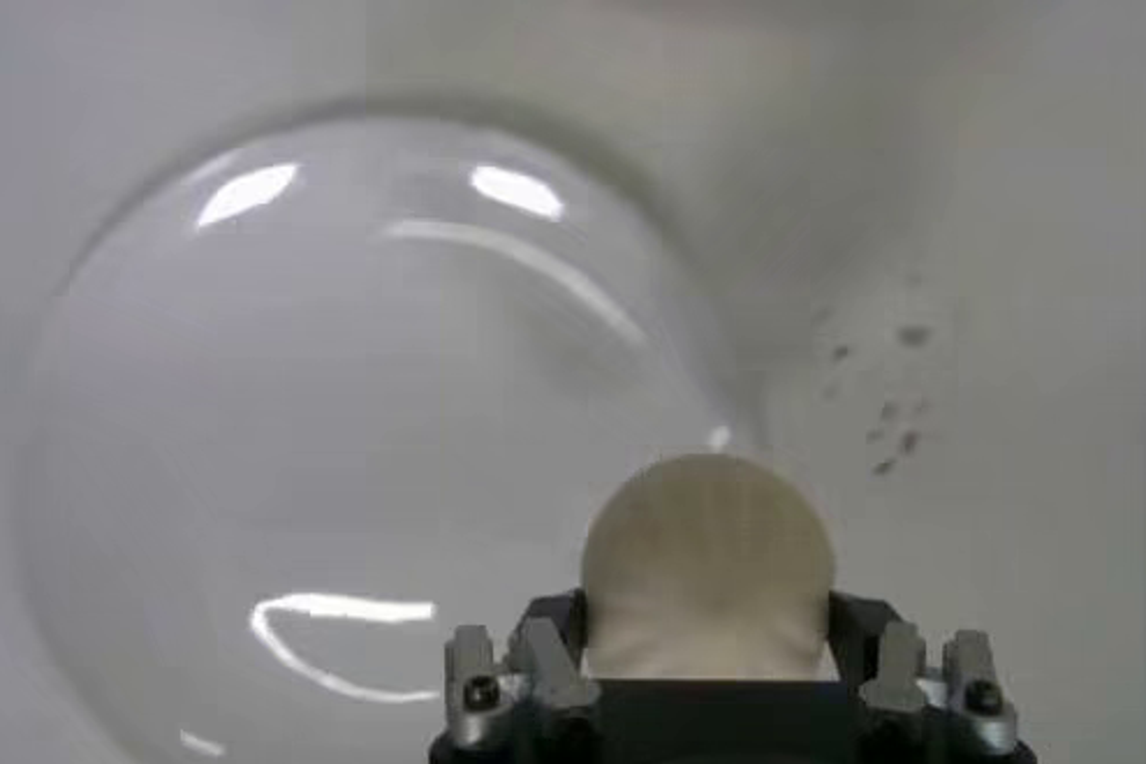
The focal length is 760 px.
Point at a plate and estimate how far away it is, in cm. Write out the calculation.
Pixel: (336, 415)
Edge pixels: (117, 731), (553, 155)
Apparent span = √((553 - 117)² + (731 - 155)²) = 722 px
Physical span ≈ 31.7 cm
Depth = focal length × physical span / apparent span = 760 × 31.7 / 722 = 33.4 cm
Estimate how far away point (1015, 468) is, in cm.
41.7
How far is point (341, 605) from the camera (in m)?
0.35
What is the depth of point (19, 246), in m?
0.33
